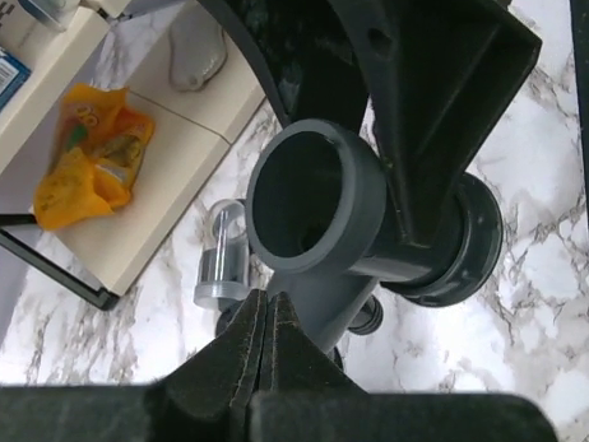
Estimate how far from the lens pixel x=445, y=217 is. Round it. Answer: 21 cm
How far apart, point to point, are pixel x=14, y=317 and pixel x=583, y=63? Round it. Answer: 76 cm
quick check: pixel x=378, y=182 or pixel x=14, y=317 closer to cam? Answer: pixel x=378, y=182
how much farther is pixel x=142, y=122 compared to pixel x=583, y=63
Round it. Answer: 18 cm
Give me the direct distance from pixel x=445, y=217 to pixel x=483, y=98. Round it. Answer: 5 cm
